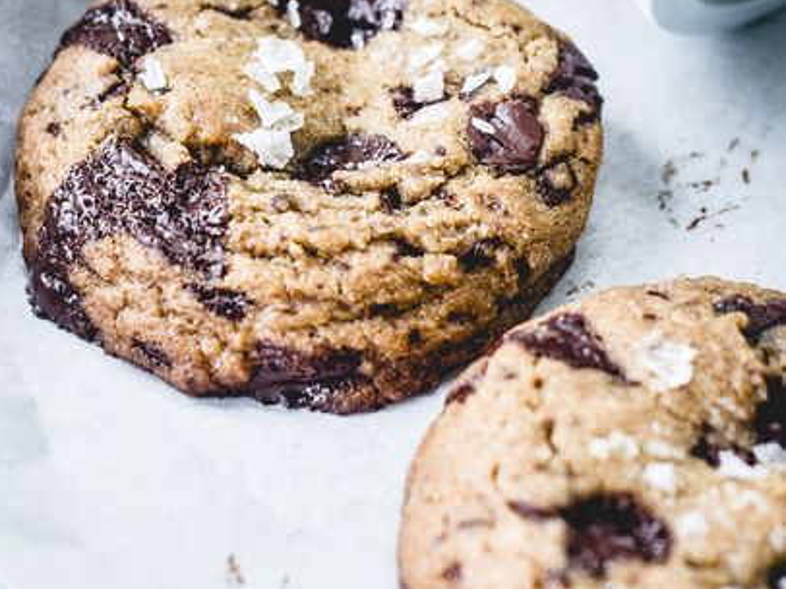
Question: What depth does the camera see the chocolate chip cookie at <306, 167> at? Answer in centimetres.
Answer: The depth is 35.6 cm.

